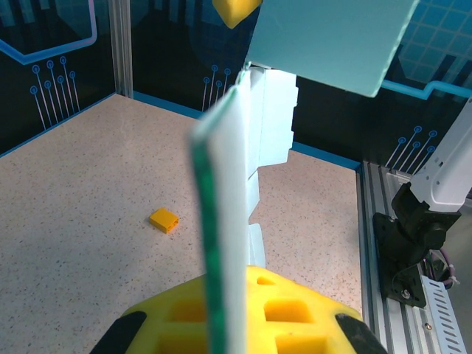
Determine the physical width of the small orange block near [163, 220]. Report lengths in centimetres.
I'd put it at 4.5 cm.
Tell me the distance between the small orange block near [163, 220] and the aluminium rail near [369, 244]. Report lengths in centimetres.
It comes to 38.5 cm.
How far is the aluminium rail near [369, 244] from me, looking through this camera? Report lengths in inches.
21.4 in.
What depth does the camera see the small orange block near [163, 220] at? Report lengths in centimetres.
Maybe 48.7 cm.
